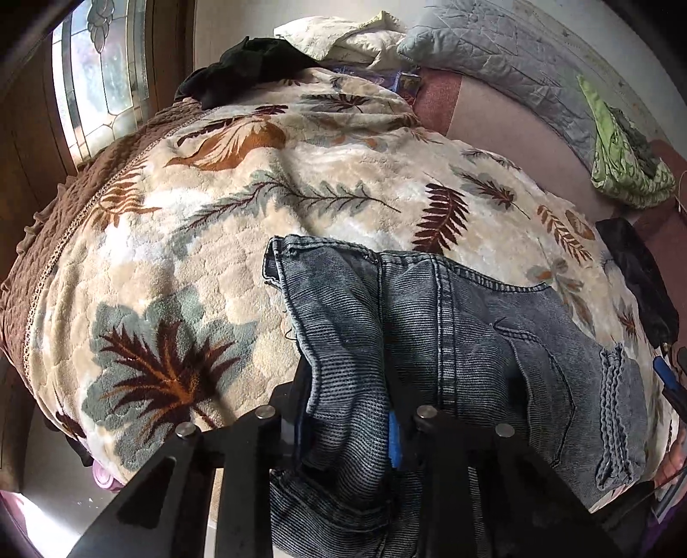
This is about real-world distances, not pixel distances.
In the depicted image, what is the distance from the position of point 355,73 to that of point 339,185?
1.545 ft

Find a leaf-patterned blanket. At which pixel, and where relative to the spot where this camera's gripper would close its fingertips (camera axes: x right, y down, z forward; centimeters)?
(215,241), offset (-10.5, -7.9, 6.5)

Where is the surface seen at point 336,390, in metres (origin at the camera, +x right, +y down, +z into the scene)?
(-0.002, 0.036, 0.094)

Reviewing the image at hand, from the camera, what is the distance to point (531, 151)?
479mm

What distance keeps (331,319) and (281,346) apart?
0.180 ft

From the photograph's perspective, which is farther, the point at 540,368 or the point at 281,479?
the point at 540,368

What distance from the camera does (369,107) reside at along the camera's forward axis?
43.6 cm

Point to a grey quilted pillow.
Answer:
[494, 56]

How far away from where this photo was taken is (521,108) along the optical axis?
0.424 metres

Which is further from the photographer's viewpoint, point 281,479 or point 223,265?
point 223,265

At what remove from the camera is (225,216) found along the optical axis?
213mm

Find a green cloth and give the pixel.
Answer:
(623,163)

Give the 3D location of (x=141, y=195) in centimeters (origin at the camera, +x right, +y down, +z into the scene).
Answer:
(-22.0, -10.9, 21.1)

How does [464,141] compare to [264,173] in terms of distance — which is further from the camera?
[464,141]

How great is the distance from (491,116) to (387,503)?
73.9 centimetres

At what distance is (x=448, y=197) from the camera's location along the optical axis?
313 millimetres

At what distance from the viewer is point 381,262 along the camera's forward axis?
17.3 cm

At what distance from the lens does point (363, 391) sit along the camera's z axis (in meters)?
0.094

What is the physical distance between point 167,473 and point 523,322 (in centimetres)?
23.1

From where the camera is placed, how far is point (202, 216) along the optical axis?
20.9cm
